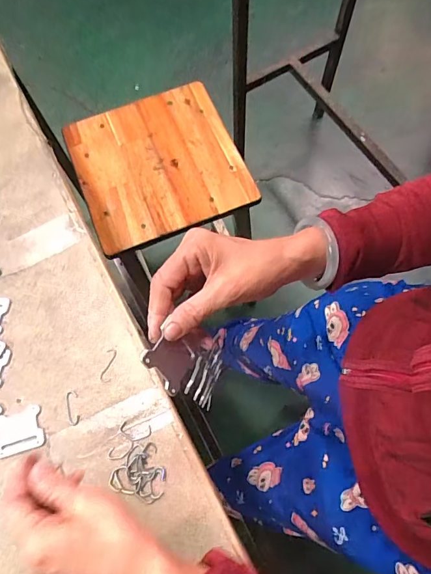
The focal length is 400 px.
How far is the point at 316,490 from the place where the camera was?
1.649 feet

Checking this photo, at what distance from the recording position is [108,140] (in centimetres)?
76.9

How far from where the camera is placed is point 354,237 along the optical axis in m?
0.331

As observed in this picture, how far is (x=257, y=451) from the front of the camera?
0.634 meters

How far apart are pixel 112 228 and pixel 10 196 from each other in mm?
190

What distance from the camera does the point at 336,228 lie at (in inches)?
13.06

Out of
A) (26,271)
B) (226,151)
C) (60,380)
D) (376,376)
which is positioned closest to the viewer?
(376,376)

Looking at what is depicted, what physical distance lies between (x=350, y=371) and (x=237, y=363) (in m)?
0.413

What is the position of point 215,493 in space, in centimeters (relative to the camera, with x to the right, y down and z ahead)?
(0.1, 21.7, 41.1)

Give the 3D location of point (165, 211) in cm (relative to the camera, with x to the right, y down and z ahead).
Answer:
(-8.6, -13.1, 71.3)

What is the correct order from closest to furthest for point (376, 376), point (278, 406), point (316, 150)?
point (376, 376)
point (278, 406)
point (316, 150)

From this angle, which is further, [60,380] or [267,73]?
[267,73]

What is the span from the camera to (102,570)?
0.855ft

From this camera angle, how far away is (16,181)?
55.2 cm

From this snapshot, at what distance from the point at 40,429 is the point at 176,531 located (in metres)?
0.182

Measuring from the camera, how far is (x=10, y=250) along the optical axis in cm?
52.1

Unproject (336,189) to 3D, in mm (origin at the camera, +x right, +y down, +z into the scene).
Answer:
(445, -352, 1451)

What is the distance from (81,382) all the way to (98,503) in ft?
0.633

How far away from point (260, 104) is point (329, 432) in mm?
1196

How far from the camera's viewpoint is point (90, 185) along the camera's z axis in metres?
0.736

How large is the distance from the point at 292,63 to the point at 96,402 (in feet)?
3.913

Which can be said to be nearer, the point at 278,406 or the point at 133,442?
the point at 133,442

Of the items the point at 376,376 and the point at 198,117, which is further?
the point at 198,117
